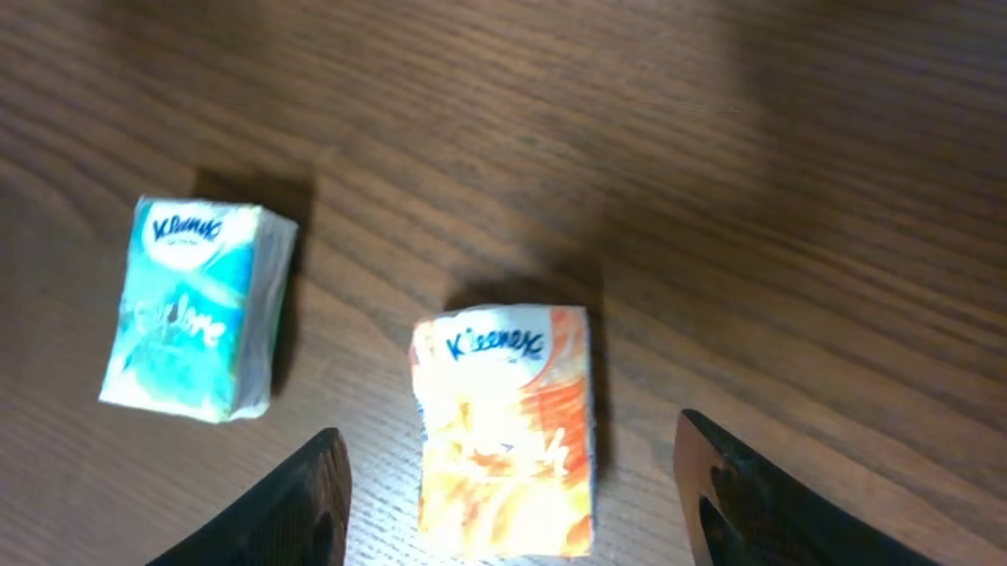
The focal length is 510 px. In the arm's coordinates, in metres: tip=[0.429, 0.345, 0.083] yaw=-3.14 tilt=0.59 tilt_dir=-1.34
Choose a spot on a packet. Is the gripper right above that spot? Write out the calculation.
Packet: at (501, 356)
Spot straight below the gripper: (527, 427)
Offset right in the picture ≈ -0.008 m
Offset up in the picture ≈ 0.021 m
Picture right, in the arm's axes = (cos(yaw), sin(yaw)) = (cos(-3.14), sin(-3.14)) = (-1.000, -0.002)
Picture up, in the arm's axes = (-sin(yaw), cos(yaw)) = (0.002, -1.000)
Move = offset right × picture right + offset up × picture up = -0.008 × (-1.000, -0.002) + 0.021 × (0.002, -1.000) = (0.008, -0.021) m
Goal = tip + move = (0.429, 0.345) + (0.008, -0.021) = (0.437, 0.324) m
Length of the move = √(0.008² + (-0.021)²) = 0.022 m
Lined up (within 0.02 m)? 0.022 ≥ 0.02, so no
